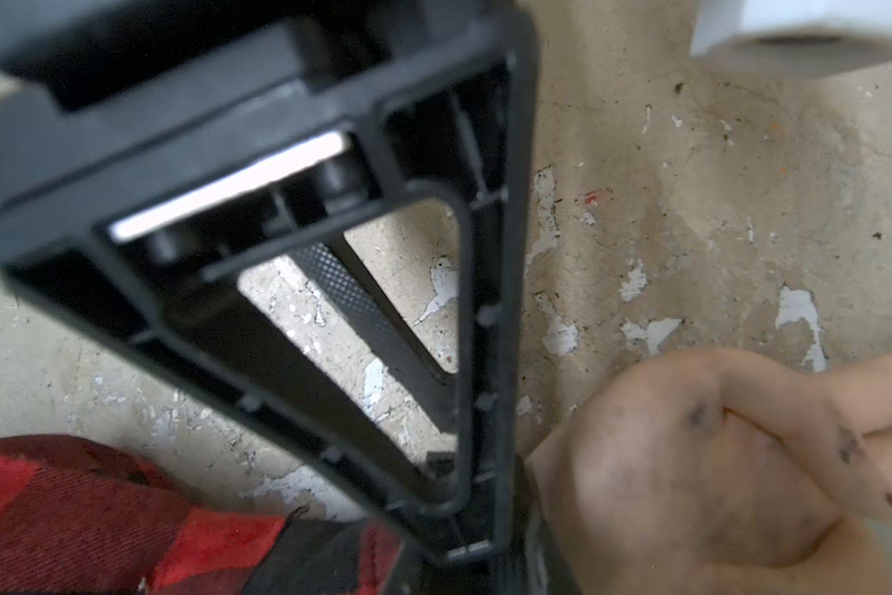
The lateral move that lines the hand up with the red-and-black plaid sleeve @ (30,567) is 10.0 centimeters left.
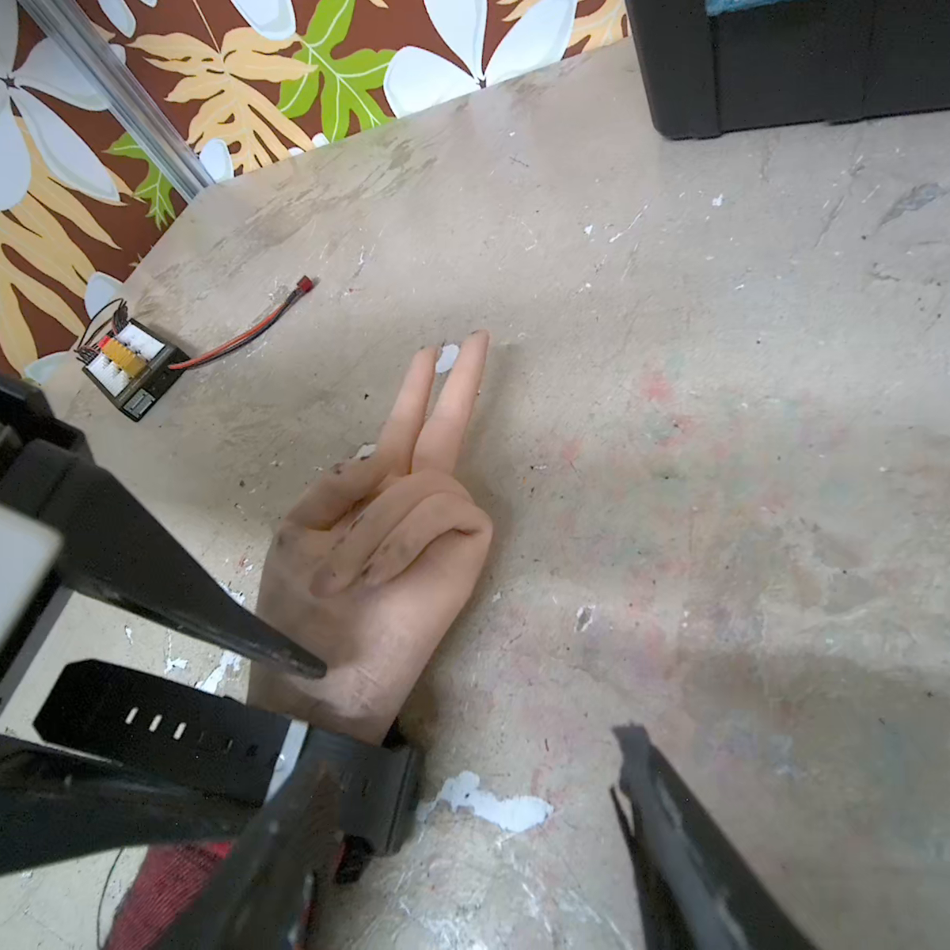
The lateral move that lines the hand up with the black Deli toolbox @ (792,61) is 15.6 centimeters right.
